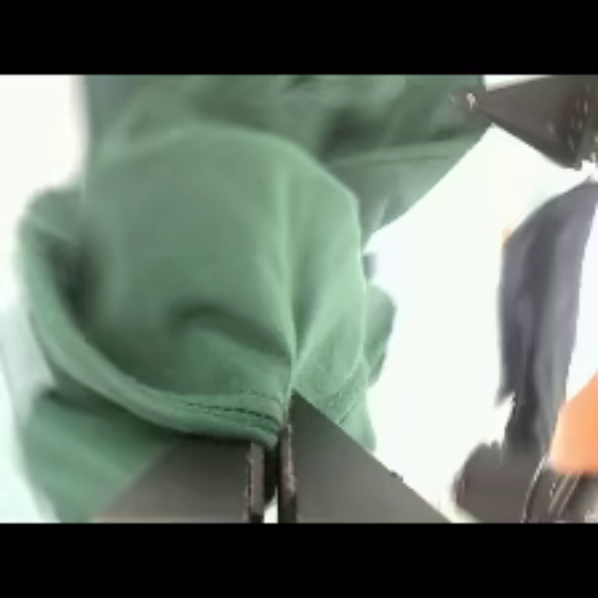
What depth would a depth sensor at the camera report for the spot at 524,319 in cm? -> 72.7 cm
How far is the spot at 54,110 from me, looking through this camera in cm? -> 27.6 cm
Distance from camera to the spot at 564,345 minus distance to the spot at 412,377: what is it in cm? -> 20.5 cm
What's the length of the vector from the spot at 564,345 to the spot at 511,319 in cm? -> 11.5 cm
